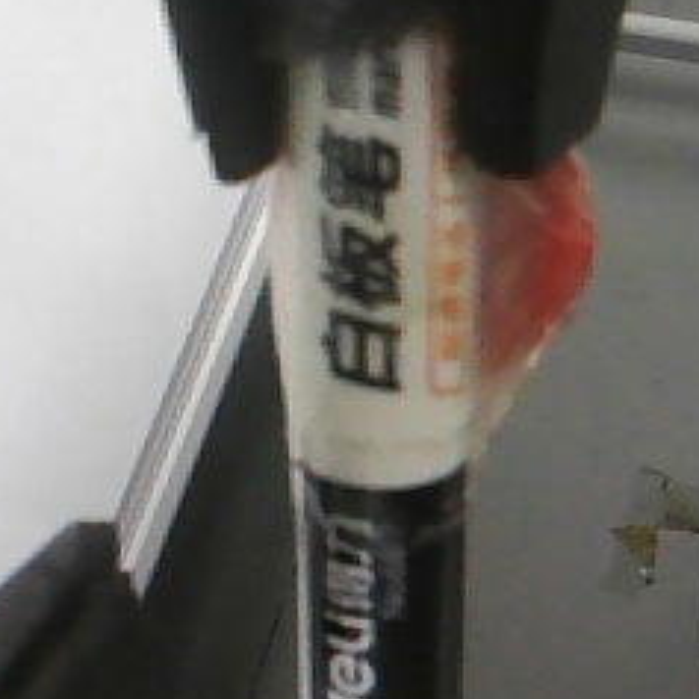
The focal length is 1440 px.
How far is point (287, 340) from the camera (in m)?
0.106
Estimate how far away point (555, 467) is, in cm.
113.3
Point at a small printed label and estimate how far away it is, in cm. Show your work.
Pixel: (384, 553)
Opposite edges: (308, 619), (458, 619)
Size in pixels = 458 − 308 = 150 px
Actual size ≈ 1.2 cm
Depth = focal length × actual size ÷ size in pixels = 1440 × 1.2 ÷ 150 = 11.5 cm
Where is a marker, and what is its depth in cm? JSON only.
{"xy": [378, 190], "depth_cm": 9.8}
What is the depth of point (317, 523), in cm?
11.1
